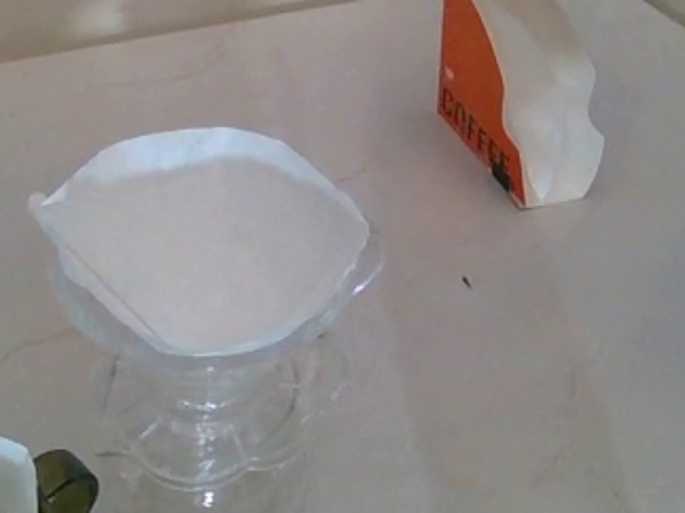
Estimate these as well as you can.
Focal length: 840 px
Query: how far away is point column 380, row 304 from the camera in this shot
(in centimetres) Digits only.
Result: 51.4
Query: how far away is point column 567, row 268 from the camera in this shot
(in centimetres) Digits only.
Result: 56.0
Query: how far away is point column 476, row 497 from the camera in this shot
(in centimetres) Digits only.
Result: 42.8
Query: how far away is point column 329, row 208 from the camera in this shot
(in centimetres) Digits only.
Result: 29.3
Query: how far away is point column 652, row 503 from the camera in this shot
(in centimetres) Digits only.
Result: 43.9
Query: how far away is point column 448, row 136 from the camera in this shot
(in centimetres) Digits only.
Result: 64.9
